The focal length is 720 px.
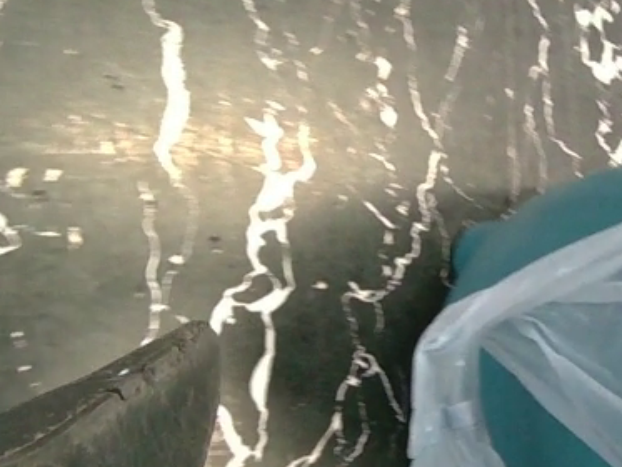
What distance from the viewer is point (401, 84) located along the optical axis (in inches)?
12.96

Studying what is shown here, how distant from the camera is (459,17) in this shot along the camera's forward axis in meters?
0.340

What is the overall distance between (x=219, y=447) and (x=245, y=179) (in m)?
0.110

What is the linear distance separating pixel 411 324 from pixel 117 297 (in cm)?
12.6

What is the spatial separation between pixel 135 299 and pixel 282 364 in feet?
0.213

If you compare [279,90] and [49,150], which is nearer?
[49,150]

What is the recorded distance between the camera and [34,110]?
279mm

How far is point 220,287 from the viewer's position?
30.1 centimetres

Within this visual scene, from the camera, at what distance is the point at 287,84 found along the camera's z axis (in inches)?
12.24

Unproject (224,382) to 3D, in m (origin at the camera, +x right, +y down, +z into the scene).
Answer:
(-0.034, 0.061, 0.301)

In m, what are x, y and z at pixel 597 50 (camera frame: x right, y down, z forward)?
(0.154, -0.099, 0.370)

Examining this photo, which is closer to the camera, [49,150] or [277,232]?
[49,150]

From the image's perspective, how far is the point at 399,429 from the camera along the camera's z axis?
1.072ft

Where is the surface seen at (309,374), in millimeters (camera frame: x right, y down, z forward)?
(0, 61, 314)

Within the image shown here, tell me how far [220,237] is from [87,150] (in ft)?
0.191

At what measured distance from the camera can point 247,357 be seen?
0.305m

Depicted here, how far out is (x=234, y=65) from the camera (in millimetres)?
304

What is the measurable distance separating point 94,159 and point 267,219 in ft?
0.227

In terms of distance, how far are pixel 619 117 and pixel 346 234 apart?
0.571ft

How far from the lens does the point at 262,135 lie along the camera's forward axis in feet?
1.009
